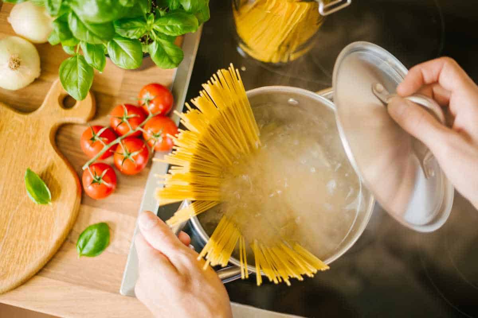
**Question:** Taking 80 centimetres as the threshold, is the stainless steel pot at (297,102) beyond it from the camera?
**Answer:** No

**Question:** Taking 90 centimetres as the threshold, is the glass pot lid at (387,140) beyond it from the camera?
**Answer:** No

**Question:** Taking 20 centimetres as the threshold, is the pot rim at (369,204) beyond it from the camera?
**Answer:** Yes

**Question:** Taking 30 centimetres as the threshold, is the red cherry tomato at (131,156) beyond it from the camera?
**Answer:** Yes

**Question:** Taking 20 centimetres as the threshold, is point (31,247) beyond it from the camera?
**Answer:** Yes

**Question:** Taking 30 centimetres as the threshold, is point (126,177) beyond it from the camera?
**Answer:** Yes

